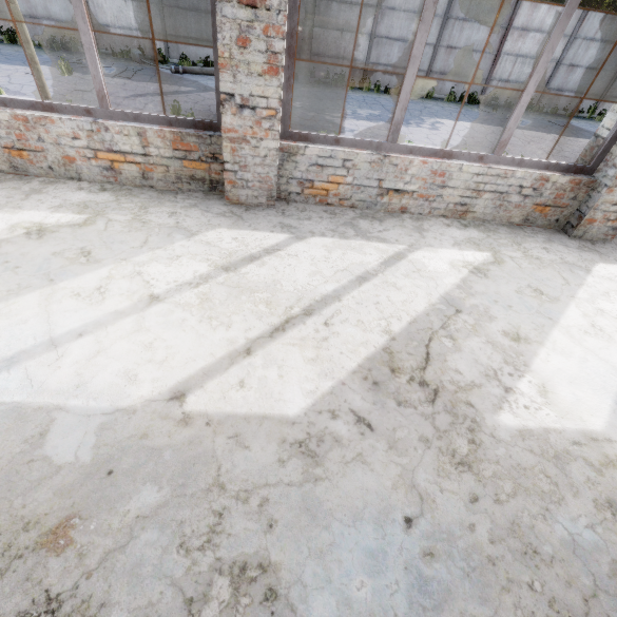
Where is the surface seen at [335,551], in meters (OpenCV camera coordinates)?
(0.14, 1.22, 1.70)

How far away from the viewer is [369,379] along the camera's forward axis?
2487 mm

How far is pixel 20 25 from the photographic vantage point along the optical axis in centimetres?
437

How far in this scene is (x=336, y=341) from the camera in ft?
8.91

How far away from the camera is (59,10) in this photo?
1384 centimetres

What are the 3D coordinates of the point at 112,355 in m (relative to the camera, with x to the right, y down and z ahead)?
(-1.38, 0.33, 2.34)

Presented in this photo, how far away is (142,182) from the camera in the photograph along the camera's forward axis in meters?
4.08

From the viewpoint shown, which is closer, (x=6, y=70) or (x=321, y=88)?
(x=6, y=70)

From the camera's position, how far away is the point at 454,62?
614 inches

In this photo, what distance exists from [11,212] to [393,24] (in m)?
17.1

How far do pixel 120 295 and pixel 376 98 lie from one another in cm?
1541

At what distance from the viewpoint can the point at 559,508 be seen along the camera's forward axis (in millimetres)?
1995

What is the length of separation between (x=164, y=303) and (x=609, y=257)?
520 cm

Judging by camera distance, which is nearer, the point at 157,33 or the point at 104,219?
the point at 104,219

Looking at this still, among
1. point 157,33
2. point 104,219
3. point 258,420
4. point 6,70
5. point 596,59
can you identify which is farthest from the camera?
point 596,59

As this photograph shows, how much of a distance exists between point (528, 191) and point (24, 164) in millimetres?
6094

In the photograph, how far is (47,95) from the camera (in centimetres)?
492

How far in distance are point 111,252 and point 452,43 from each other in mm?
18339

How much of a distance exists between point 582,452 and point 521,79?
1985 centimetres

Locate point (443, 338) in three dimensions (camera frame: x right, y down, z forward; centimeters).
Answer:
(114, 25, 289)

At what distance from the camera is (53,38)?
1431 centimetres

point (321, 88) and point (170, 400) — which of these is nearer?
point (170, 400)

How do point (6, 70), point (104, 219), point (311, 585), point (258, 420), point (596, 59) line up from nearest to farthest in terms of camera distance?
point (311, 585) < point (258, 420) < point (104, 219) < point (6, 70) < point (596, 59)
